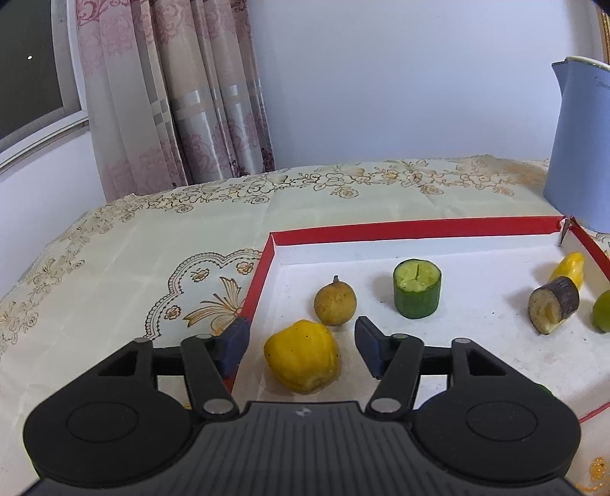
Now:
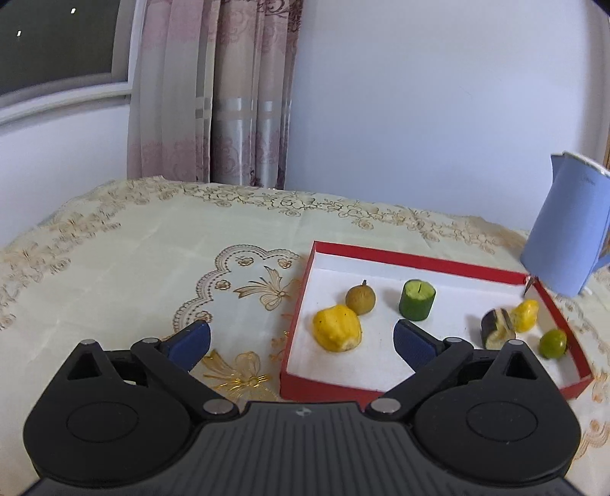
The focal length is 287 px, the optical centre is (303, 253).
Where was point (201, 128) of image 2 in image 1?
[165, 132]
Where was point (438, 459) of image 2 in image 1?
on the gripper
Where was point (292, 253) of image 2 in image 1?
[255, 252]
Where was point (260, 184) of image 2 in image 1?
[246, 173]
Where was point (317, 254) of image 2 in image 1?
[278, 249]
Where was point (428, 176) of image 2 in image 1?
[422, 122]
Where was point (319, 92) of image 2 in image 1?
[285, 62]
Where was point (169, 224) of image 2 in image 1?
[128, 249]
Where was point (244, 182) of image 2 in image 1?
[224, 176]
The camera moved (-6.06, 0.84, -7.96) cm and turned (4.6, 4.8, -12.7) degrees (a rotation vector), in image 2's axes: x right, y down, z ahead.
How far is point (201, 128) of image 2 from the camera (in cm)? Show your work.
In image 1: (165, 132)
Lens distortion: too large to triangulate
Depth ≈ 75.1 cm
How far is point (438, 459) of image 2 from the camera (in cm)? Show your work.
In image 1: it moves with the camera, so can't triangulate
Depth ≈ 4.0 cm
